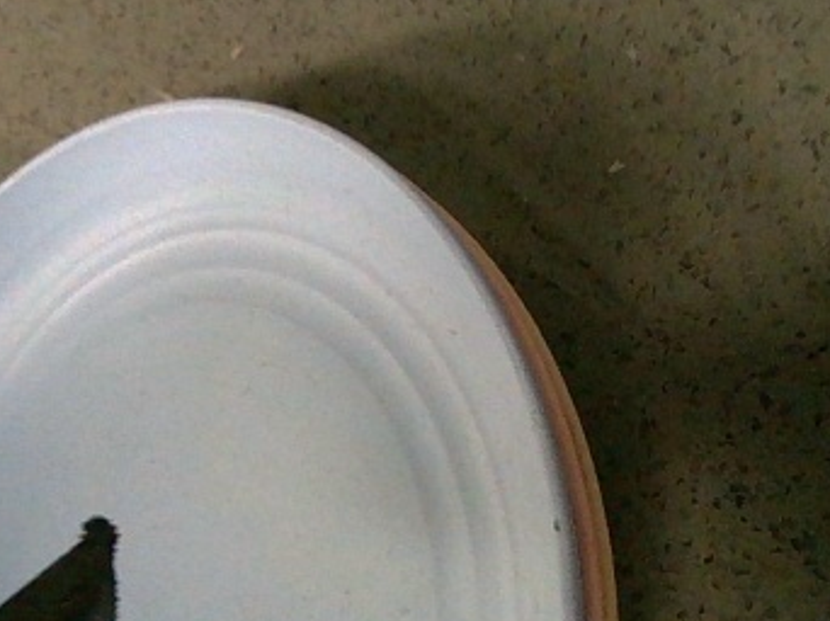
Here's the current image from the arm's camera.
The gripper needs to line up with the pink plate seen at 581,556; what side-to-side move does that take?
=> Right 21 millimetres
How far does the hand need to go straight ahead to be even with the pink plate seen at 581,556?
=> ~37 millimetres
